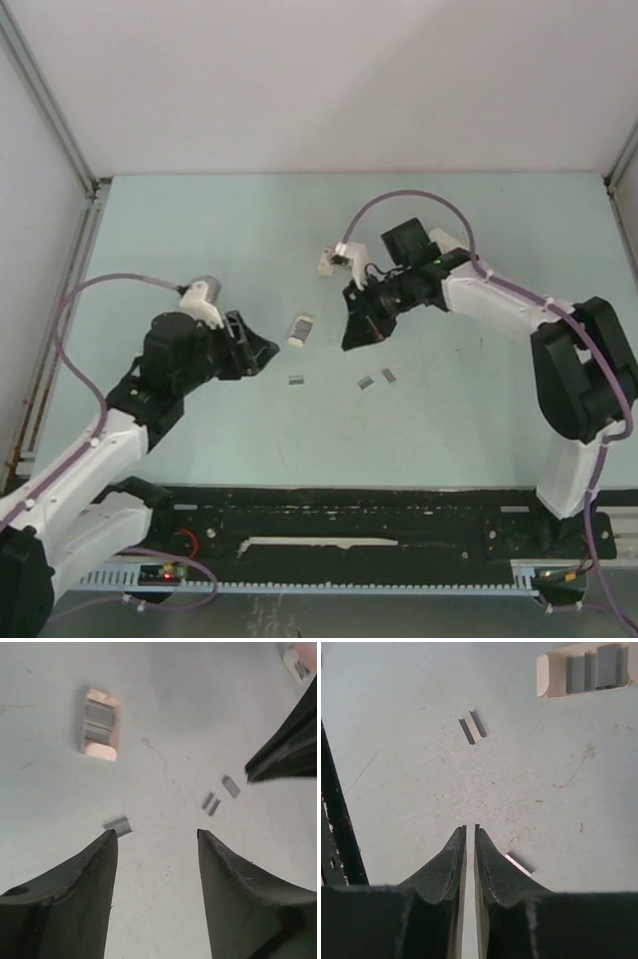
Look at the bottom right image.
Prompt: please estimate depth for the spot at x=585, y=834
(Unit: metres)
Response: Its depth is about 0.213 metres.

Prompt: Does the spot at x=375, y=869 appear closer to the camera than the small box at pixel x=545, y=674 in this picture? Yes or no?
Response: No.

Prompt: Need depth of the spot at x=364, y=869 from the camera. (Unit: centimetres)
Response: It's about 32.7 centimetres away.

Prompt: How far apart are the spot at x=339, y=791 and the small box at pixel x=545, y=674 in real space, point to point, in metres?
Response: 0.280 metres

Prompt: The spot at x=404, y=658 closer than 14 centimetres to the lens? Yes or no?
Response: No.

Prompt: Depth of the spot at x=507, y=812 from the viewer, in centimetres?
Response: Roughly 24.0 centimetres.

